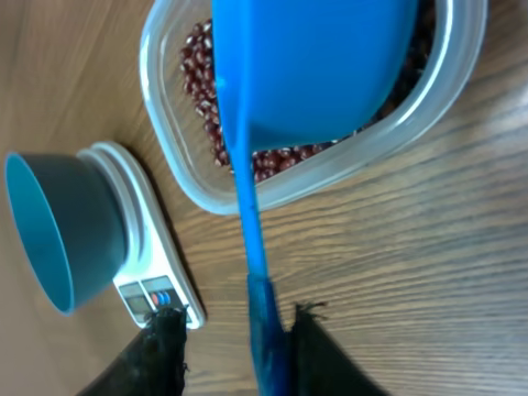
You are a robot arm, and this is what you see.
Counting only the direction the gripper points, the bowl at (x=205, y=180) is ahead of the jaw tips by 11.4 centimetres.
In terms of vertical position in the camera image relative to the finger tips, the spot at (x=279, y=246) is further up.
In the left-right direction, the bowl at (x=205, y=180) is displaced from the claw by 2.1 centimetres to the left.
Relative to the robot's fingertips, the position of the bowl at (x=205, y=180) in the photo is higher.
